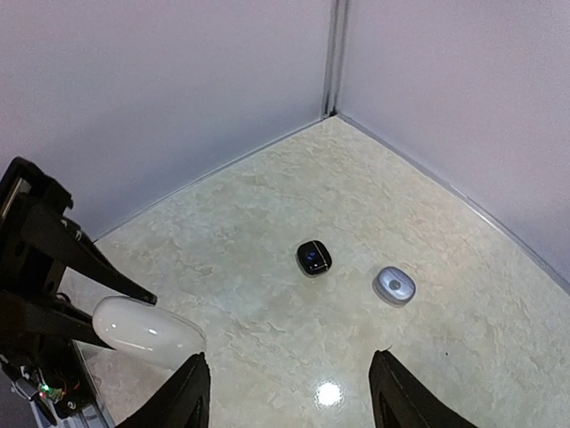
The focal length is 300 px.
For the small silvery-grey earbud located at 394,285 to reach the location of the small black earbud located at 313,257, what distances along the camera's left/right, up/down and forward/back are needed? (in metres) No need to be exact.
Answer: 0.11 metres left, 0.04 metres up and 0.04 metres forward.
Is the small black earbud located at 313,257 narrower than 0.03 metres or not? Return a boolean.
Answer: False
